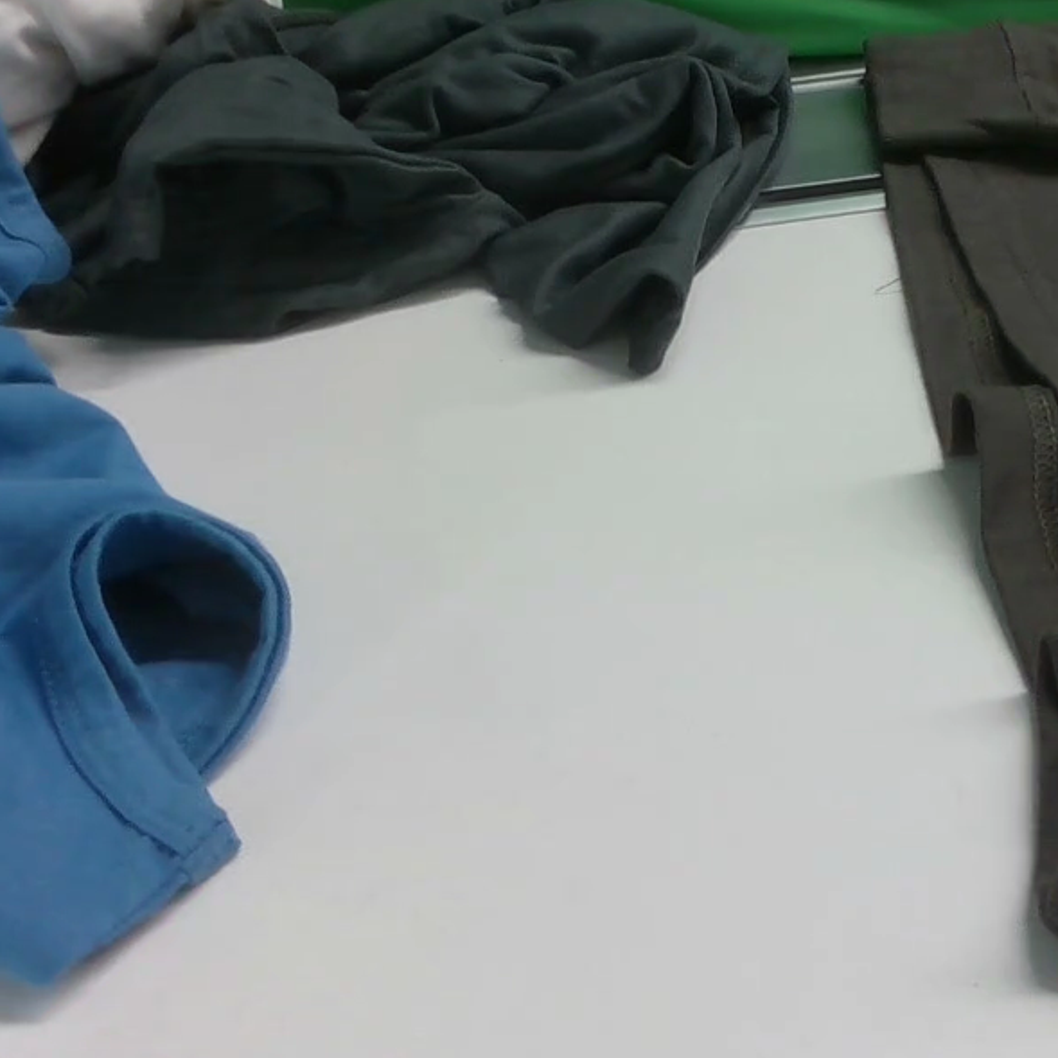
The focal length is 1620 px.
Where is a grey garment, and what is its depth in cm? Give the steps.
Pixel: (520, 132)
Edge pixels: (49, 135), (763, 184)
Span in pixels = √((763 - 49)² + (184 - 135)²) = 716 px
Actual span ≈ 23.0 cm
Distance = focal length × actual span / span in pixels = 1620 × 23.0 / 716 = 52.0 cm
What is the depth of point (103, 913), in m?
0.294
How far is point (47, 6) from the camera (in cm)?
48.9
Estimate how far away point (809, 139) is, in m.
0.569
